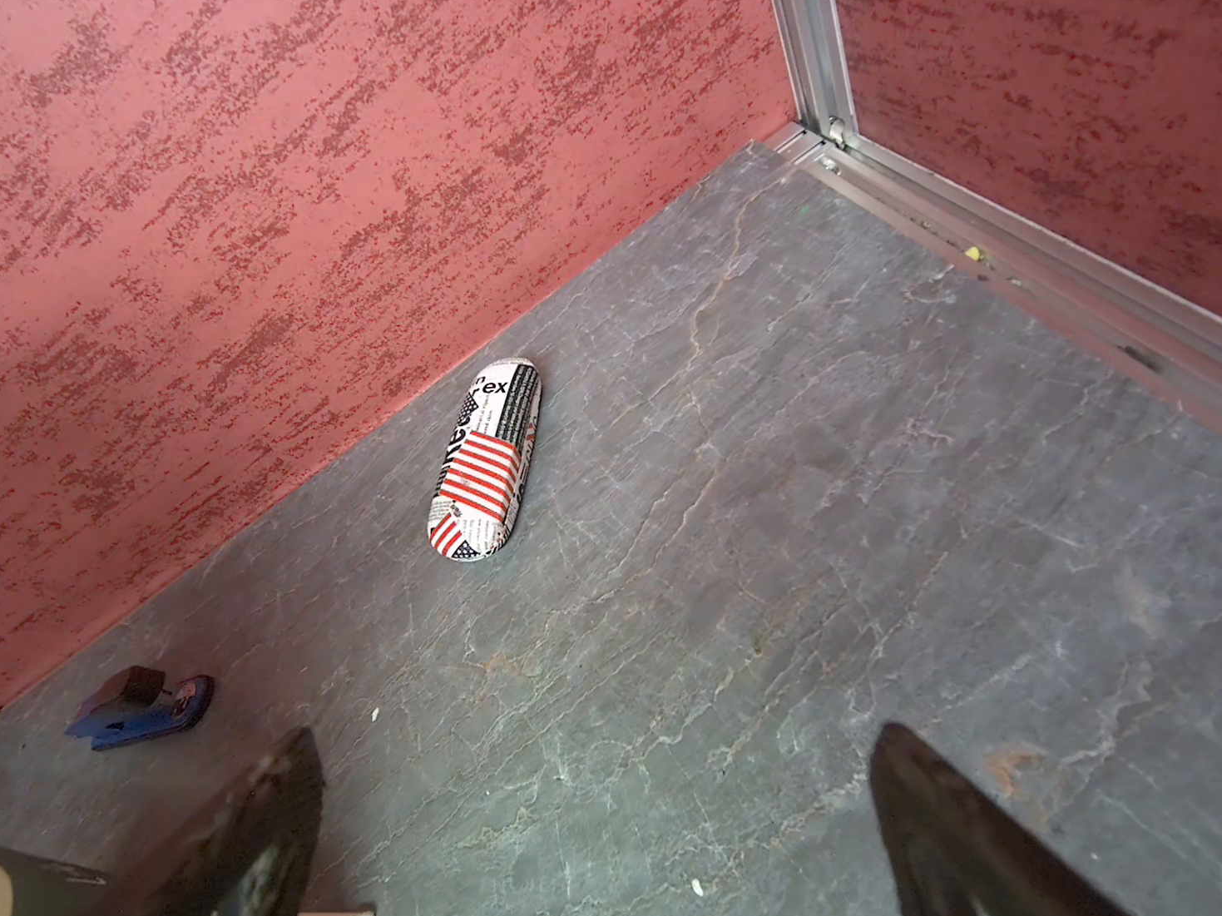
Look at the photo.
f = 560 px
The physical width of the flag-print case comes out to 2.5 inches.
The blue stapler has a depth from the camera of 17.8 inches.
